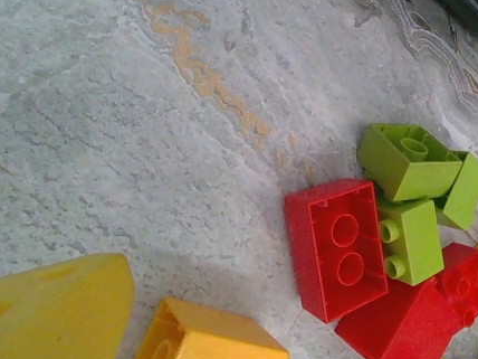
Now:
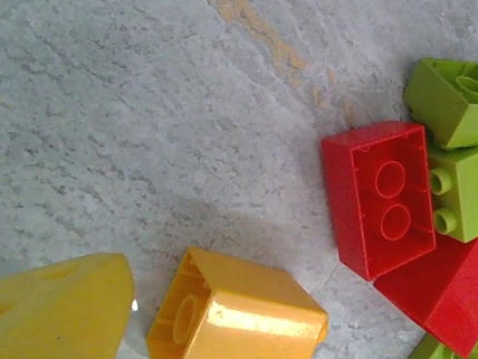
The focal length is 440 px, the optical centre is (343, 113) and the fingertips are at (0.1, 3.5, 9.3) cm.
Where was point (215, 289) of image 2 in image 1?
[189, 330]
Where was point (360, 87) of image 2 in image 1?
[318, 150]
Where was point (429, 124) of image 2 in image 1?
[378, 181]
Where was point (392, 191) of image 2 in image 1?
[346, 241]
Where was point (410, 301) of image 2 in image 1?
[365, 342]
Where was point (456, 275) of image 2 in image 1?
[406, 317]
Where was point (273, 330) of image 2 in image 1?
out of view
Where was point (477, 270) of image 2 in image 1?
[426, 312]
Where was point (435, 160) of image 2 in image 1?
[384, 212]
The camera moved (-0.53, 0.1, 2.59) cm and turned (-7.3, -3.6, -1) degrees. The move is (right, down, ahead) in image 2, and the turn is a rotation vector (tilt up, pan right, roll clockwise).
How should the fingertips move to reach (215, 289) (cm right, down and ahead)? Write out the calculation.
In image 1: (189, 330)
Lens distortion: small
Corrected for the turn = (189, 330) rotated by (7.3, 3.6, 1) degrees = (223, 258)
Disparity in y = 258 − 289 = -31 px
Pixels from centre = 258 − 113 = 145 px
Depth = (focal length × move down − pixels from centre × move ahead) ÷ disparity = (440 × 0.1 − 145 × 2.59) ÷ (-31) = (44 − 375.55) ÷ (-31) = -331.55 ÷ (-31) = 10.7 cm
Right of the camera = (x − centre x) × depth ÷ focal length = (215 − 343) × 10.7 ÷ 440 = -3.1 cm
Down from the camera = (y − centre y) × depth ÷ focal length = (289 − 113) × 10.7 ÷ 440 = 4.3 cm
From the fingertips = (right, down, depth) − fingertips = (-3.1, 4.3, 10.7) − (0.1, 3.5, 9.3) = (-3.2, 0.8, 1.4) cm
Between the fingers? maybe
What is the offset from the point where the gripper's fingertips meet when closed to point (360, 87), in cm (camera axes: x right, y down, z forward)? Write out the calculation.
In image 1: (318, 150)
Lens distortion: small
Corrected for the turn = (318, 150) rotated by (7.3, 3.6, 1) degrees = (346, 94)
Disparity in x = 346 − 360 = -14 px
Pixels from centre = 346 − 343 = 3 px
Depth = (focal length × move right − pixels from centre × move ahead) ÷ disparity = (440 × (-0.53) − 3 × 2.59) ÷ (-14) = (-233.2 − 7.77) ÷ (-14) = -240.97 ÷ (-14) = 17.2 cm
Right of the camera = (x − centre x) × depth ÷ focal length = (360 − 343) × 17.2 ÷ 440 = 0.7 cm
Down from the camera = (y − centre y) × depth ÷ focal length = (87 − 113) × 17.2 ÷ 440 = -1.0 cm
From the fingertips = (right, down, depth) − fingertips = (0.7, -1.0, 17.2) − (0.1, 3.5, 9.3) = (0.6, -4.5, 7.9) cm
Between the fingers? no
